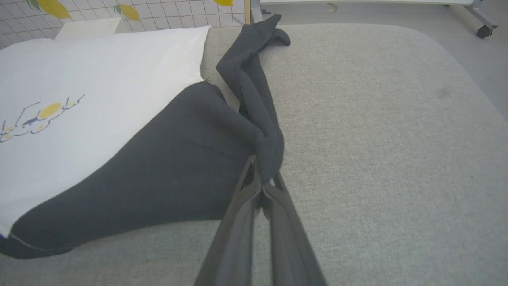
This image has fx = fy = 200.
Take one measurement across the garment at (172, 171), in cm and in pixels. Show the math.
True span: about 10.3 cm
Endpoints: (139, 132), (213, 219)
Span in the image = sqrt((213 - 139)^2 + (219 - 132)^2) = 114 px
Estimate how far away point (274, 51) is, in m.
0.271
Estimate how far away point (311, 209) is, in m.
0.168
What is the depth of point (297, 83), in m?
0.237
